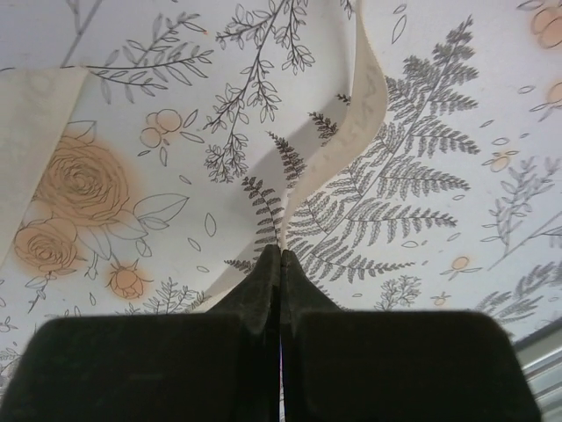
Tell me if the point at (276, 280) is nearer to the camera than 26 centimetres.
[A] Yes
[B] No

A

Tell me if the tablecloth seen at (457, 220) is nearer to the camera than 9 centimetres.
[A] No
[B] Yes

A

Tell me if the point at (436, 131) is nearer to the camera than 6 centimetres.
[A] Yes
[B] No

B

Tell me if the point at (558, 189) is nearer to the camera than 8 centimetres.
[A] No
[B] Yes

A

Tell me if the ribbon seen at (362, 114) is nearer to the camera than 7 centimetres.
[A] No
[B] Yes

A

